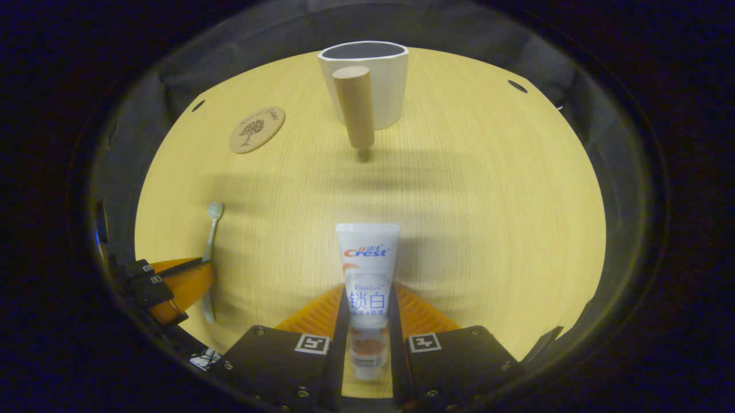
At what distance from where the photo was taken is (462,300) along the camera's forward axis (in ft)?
0.412

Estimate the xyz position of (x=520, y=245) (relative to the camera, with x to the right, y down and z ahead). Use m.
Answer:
(0.149, 0.037, 0.133)

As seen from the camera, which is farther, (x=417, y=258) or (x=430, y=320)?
(x=417, y=258)

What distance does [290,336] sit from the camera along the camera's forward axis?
0.064 m

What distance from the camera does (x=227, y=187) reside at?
0.165 metres

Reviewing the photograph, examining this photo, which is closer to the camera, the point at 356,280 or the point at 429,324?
the point at 429,324

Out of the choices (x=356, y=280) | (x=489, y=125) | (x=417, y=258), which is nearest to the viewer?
(x=356, y=280)

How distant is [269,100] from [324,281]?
287 mm

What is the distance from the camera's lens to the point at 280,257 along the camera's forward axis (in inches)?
5.65

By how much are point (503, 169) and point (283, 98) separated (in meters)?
0.302

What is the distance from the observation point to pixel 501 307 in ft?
0.391

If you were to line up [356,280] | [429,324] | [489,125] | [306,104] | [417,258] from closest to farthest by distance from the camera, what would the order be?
[429,324]
[356,280]
[417,258]
[489,125]
[306,104]

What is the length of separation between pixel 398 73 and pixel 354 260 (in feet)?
0.532

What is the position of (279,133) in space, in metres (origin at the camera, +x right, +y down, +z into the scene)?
(-0.102, -0.102, 0.179)

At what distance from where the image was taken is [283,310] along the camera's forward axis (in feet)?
0.429

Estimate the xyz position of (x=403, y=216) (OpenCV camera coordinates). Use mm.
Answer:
(28, 4, 148)

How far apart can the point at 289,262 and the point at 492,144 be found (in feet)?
0.814

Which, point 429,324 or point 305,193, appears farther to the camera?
point 305,193

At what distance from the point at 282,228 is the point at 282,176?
0.057 meters

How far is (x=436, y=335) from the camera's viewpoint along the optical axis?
0.066m

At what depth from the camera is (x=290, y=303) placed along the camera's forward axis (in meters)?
0.133

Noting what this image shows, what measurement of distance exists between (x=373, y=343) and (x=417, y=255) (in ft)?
0.292

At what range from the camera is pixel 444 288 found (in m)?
0.130
